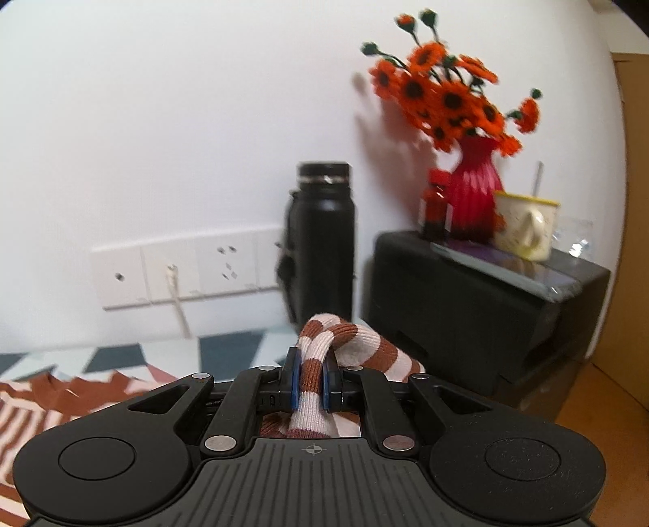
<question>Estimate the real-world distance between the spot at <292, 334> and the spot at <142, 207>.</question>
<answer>29.4 cm</answer>
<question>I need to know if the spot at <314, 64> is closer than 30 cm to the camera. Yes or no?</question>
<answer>no</answer>
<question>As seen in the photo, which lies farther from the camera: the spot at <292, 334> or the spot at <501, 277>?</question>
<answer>the spot at <292, 334></answer>
